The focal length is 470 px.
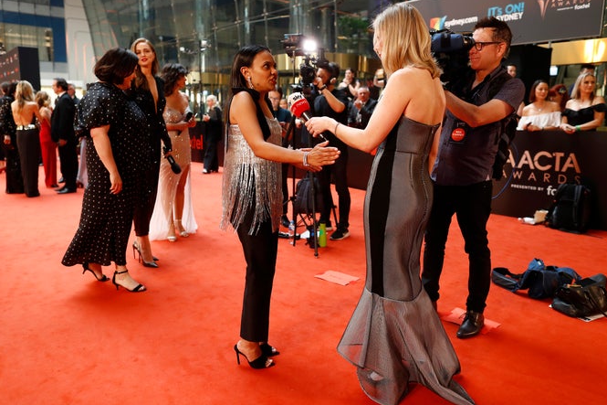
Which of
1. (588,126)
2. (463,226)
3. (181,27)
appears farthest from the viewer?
(181,27)

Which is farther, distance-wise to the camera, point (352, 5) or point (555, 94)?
point (352, 5)

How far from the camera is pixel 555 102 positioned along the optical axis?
600 centimetres

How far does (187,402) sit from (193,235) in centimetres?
304

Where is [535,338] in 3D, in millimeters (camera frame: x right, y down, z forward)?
(1376, 807, 2778)

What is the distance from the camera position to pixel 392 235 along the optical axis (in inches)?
79.0

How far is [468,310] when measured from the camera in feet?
9.24

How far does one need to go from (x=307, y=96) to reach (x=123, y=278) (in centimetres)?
204

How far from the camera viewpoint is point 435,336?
2134 millimetres

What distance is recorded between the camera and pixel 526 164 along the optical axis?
576cm

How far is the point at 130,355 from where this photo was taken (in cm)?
254

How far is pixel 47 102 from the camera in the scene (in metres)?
7.79

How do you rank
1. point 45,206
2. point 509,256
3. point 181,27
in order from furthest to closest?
point 181,27
point 45,206
point 509,256

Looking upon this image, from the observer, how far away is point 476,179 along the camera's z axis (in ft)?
8.56

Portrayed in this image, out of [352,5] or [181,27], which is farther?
[181,27]

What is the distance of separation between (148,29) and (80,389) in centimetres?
2046

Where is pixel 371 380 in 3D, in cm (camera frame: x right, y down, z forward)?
(31, 83, 218)

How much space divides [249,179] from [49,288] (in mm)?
2189

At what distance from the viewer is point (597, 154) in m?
5.19

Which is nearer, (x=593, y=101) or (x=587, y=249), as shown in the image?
(x=587, y=249)

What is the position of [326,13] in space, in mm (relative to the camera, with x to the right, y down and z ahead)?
(630, -5218, 12924)

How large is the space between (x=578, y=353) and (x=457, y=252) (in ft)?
6.12

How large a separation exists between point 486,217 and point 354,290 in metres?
1.19
